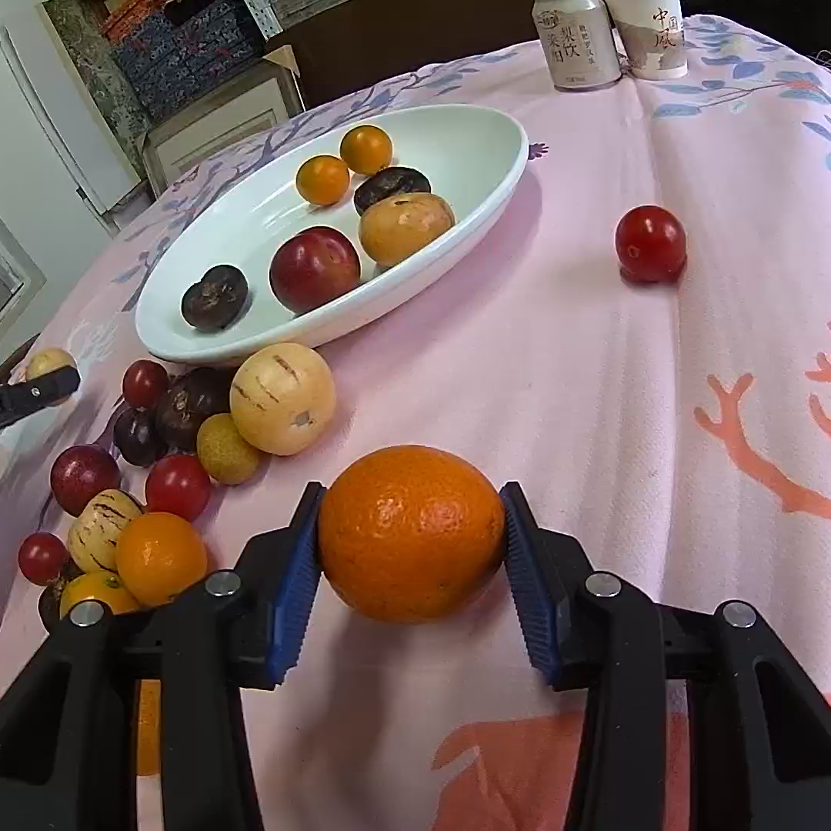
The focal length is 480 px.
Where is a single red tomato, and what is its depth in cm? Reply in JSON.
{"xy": [649, 241], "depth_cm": 15.7}
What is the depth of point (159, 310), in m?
0.265
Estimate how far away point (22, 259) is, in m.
1.008
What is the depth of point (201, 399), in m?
0.201
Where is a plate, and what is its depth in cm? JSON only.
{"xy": [473, 135], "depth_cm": 27.9}
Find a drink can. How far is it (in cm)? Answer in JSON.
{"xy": [575, 37], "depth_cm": 29.6}
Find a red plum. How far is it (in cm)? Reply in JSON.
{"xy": [314, 268], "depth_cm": 19.4}
